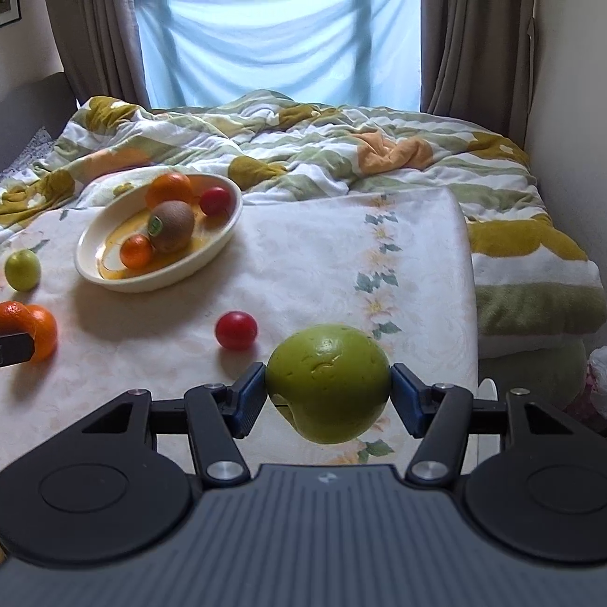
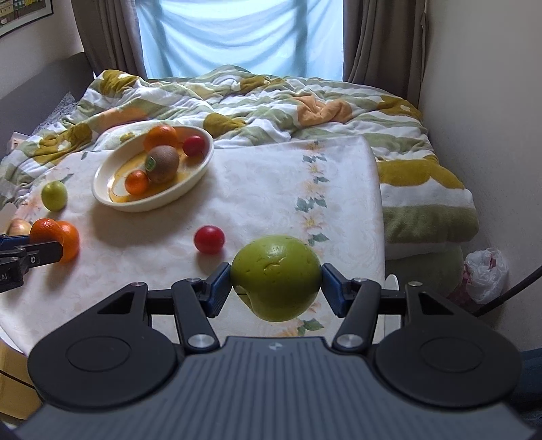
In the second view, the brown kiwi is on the left.
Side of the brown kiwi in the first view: left.
